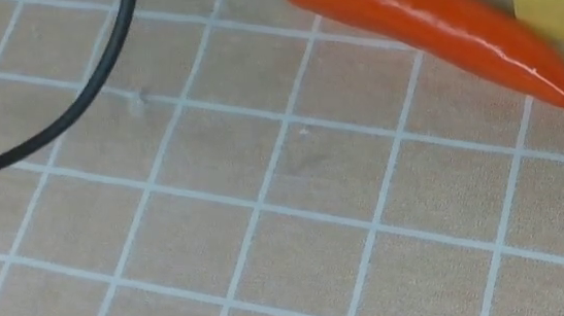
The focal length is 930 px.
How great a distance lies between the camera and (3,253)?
0.403 metres

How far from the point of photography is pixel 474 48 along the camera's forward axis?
355mm

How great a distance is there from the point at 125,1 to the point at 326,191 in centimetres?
12.4

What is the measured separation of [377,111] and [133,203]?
0.107 meters

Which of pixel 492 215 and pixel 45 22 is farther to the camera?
pixel 45 22

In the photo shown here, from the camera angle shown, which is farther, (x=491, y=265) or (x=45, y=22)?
(x=45, y=22)

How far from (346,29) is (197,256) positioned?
0.378 ft

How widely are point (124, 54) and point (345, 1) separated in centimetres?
11.0

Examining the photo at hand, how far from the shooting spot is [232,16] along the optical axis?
0.421 m

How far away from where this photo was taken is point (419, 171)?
1.197 feet

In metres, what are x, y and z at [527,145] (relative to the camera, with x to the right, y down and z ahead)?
(0.095, -0.005, 0.356)

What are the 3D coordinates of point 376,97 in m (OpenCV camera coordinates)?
(0.039, -0.025, 0.384)

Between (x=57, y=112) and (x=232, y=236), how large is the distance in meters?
0.106

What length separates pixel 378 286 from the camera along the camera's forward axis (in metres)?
0.350

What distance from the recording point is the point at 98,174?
0.406 metres

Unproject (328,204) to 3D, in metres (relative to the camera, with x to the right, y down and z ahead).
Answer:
(0.018, 0.018, 0.370)

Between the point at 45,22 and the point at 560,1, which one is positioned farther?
the point at 45,22

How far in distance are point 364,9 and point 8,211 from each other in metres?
0.172

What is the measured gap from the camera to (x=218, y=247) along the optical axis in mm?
377

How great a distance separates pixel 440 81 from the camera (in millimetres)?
378

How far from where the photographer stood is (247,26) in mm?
417
